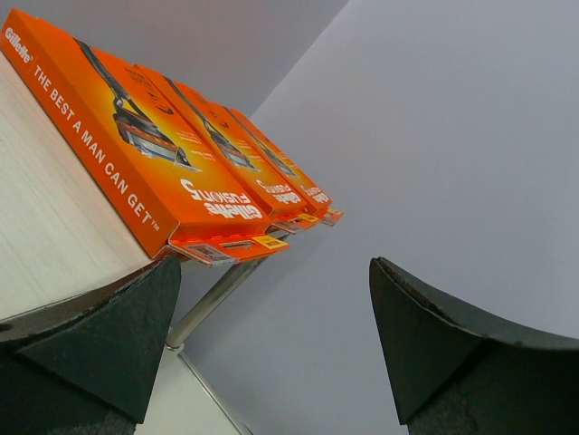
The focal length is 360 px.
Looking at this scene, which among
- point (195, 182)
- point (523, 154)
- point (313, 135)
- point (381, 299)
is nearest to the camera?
point (381, 299)

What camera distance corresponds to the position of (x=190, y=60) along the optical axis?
40.7 cm

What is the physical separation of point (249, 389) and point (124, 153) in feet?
1.891

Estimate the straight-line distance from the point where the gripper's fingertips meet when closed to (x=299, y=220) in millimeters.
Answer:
174

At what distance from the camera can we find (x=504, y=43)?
1.547ft

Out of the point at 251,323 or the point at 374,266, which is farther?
the point at 251,323

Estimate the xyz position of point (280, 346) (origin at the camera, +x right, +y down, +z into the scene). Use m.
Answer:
(-0.012, 0.216, 0.615)

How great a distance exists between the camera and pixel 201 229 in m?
0.181

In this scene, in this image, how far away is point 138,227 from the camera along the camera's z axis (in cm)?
17.0

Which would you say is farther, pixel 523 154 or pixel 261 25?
pixel 523 154

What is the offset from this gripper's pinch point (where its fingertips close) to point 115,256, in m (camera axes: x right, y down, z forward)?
(-0.070, -0.002, 0.004)

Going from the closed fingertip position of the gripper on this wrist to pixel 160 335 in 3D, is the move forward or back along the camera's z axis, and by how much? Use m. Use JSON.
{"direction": "back", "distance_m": 0.024}

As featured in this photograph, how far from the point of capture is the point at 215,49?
1.384 ft

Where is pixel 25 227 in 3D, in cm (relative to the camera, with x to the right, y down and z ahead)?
(-9.7, 0.2, 13.1)

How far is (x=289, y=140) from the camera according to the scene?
1.904 ft

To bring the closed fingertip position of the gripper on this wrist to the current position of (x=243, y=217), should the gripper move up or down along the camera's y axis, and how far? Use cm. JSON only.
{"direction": "up", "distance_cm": 2.0}

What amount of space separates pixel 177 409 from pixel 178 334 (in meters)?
0.118

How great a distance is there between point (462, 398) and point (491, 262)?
497mm

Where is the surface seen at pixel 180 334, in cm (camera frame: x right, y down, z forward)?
(-15.3, 16.2, 50.7)

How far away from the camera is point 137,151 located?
184 millimetres

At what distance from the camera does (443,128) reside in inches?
19.89

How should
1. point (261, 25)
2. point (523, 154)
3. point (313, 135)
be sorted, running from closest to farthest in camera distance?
point (261, 25) < point (523, 154) < point (313, 135)

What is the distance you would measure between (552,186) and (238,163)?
16.87 inches

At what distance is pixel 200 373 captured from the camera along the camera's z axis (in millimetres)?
660

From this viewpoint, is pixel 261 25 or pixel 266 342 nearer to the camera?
pixel 261 25

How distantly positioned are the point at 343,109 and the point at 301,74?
0.089 m

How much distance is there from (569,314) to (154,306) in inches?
22.02
